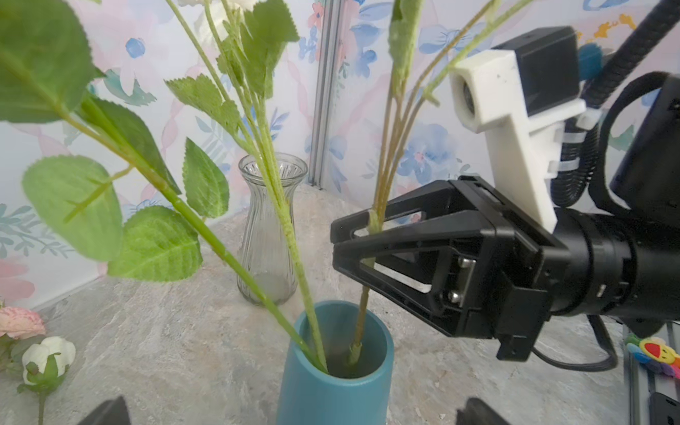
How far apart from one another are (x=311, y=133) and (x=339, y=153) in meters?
0.093

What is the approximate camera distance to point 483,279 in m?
0.192

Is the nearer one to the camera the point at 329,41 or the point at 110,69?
the point at 110,69

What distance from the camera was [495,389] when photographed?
496 millimetres

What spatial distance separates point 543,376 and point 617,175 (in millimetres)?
415

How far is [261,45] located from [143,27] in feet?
1.418

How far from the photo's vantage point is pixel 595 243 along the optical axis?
203 mm

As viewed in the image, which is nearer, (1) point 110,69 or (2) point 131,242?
(2) point 131,242

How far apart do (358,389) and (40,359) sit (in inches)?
15.47

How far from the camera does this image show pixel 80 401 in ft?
1.194

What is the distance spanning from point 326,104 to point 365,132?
125 mm

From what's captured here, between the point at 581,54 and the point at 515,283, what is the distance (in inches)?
4.17

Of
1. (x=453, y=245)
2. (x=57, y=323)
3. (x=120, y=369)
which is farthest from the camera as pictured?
(x=57, y=323)

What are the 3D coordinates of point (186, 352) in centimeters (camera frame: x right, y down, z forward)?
(-21.5, 18.3, 44.8)

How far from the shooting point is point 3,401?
345 mm

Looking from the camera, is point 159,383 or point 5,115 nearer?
point 5,115

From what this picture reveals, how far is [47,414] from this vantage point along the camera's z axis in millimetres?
345

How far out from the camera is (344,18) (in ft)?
2.737

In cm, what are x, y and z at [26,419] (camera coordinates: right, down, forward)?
(-35.5, 21.9, 33.6)

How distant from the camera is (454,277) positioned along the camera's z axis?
0.199 meters

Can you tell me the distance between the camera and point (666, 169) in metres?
0.191

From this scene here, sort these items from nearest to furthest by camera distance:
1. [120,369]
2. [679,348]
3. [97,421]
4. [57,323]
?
1. [97,421]
2. [120,369]
3. [57,323]
4. [679,348]

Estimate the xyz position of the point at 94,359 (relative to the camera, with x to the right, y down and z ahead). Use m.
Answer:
(-0.326, 0.183, 0.410)
